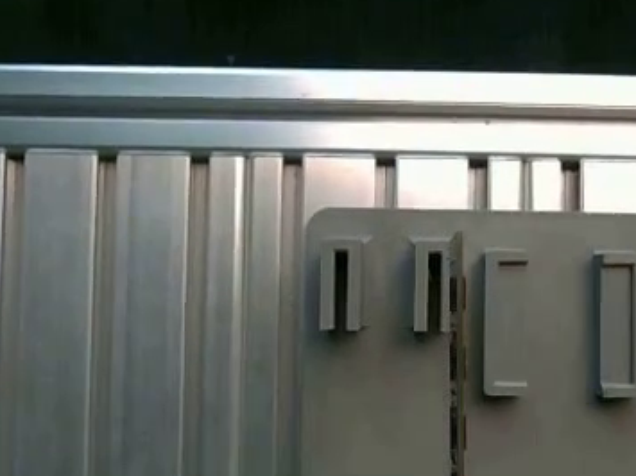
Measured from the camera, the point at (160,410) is thirty centimetres away.
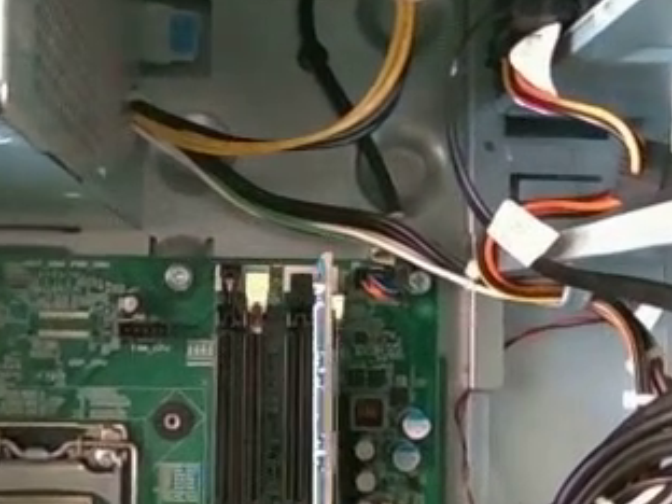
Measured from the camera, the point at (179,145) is twenty-four centimetres away.
